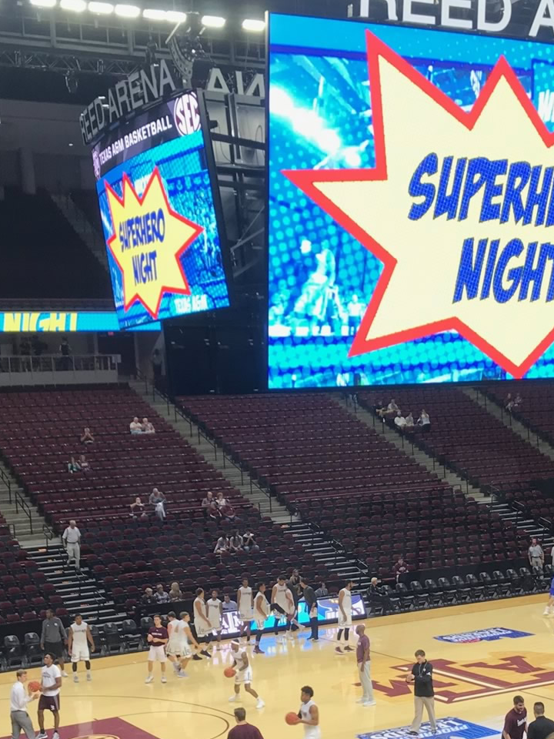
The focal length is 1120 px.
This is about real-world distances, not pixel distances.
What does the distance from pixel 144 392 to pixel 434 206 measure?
993 inches

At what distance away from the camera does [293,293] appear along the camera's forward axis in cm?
1263

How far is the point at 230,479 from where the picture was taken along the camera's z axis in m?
32.9

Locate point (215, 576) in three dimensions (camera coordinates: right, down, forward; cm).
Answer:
(-151, 500, 2695)

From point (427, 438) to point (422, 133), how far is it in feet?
79.5

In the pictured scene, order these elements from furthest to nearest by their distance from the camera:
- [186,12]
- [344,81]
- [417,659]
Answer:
[186,12] > [417,659] > [344,81]

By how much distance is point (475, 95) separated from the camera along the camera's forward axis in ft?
43.9

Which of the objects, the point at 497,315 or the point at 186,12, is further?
the point at 186,12

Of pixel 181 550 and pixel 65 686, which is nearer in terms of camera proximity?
pixel 65 686

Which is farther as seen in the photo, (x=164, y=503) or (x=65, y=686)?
(x=164, y=503)

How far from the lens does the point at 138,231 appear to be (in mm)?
17165

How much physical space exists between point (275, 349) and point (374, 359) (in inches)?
47.6

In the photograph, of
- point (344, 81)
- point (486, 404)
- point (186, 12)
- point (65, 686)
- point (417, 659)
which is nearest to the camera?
point (344, 81)

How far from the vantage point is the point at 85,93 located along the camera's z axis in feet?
117

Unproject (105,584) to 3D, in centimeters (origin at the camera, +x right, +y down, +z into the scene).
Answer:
(-403, 504, 2612)

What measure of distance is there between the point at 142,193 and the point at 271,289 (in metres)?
5.08

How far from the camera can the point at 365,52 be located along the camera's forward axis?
12833mm

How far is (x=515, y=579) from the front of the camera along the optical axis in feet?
96.9

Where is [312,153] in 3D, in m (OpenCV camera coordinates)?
(0.39, -2.30, 12.63)

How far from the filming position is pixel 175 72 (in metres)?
16.9

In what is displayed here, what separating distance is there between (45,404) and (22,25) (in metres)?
11.3

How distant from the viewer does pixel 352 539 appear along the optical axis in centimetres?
3010

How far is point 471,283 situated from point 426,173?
4.50 ft
